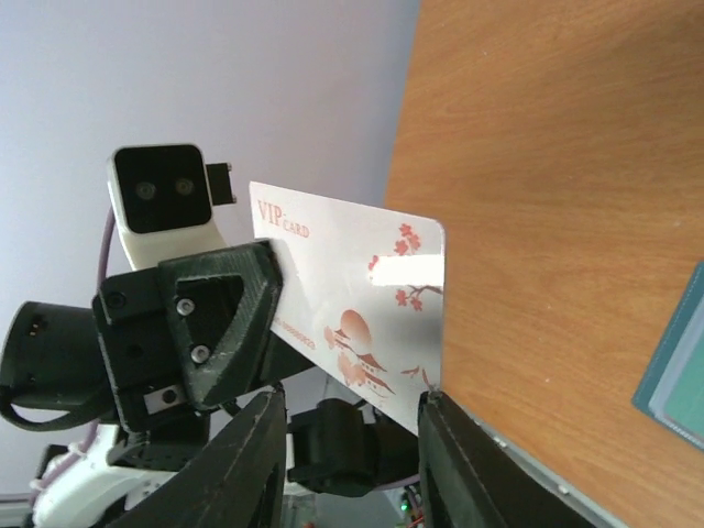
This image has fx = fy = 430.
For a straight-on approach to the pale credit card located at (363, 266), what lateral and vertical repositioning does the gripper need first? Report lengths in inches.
0.1 in to the right and 1.0 in up
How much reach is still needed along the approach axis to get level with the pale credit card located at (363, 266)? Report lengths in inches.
roughly 0.8 in
